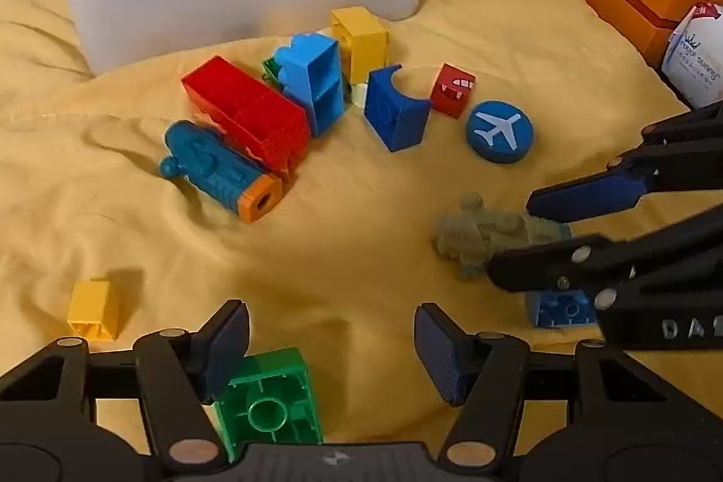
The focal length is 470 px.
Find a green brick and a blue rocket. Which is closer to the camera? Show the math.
Green brick: at (269, 402), depth ≈ 12.9 cm
Blue rocket: at (219, 169), depth ≈ 19.3 cm
Compare the depths: 12.9 < 19.3
Closer to the camera: green brick
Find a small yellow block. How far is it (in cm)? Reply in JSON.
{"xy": [93, 309], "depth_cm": 15.1}
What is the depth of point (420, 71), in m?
0.27
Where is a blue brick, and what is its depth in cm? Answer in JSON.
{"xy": [561, 309], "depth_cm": 16.5}
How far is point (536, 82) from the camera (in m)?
0.27
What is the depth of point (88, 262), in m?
0.17
